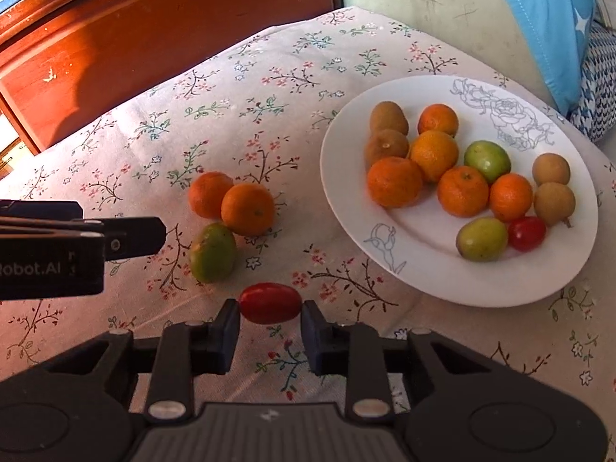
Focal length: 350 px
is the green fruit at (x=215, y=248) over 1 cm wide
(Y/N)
Y.

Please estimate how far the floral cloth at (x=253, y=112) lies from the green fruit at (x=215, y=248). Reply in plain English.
~15.6 cm

